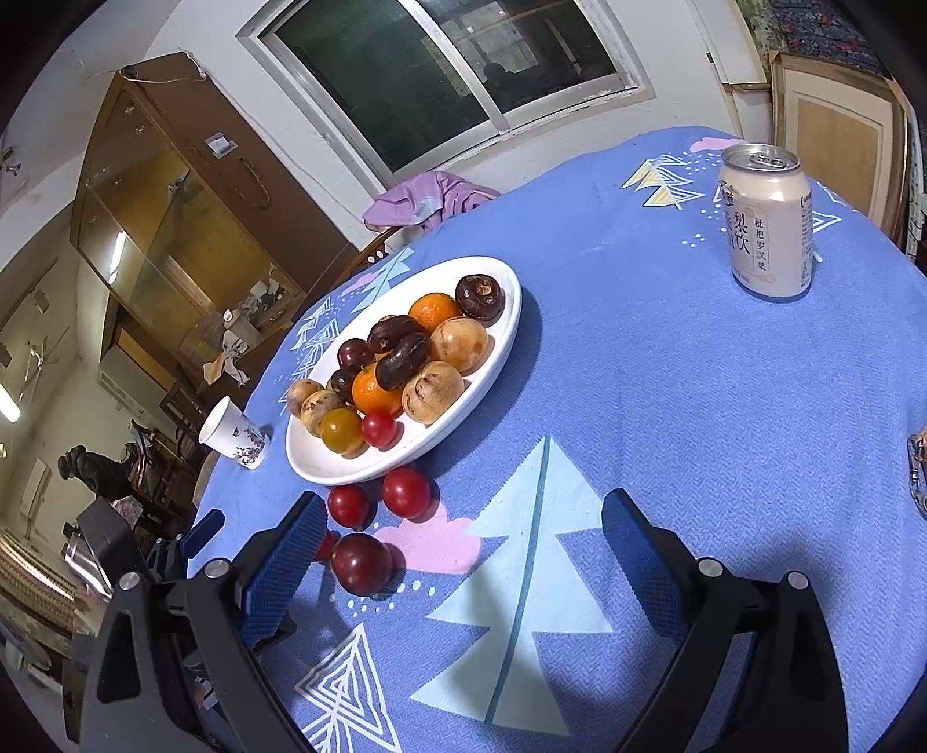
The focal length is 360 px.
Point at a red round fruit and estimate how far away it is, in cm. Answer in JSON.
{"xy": [407, 490], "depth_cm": 20.6}
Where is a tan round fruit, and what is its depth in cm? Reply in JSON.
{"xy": [433, 390], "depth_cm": 22.3}
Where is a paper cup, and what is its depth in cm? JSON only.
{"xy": [226, 432], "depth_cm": 36.5}
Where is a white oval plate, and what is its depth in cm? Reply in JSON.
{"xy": [313, 461], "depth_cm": 28.3}
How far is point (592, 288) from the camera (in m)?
0.264
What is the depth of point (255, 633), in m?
0.060
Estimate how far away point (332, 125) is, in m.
1.085
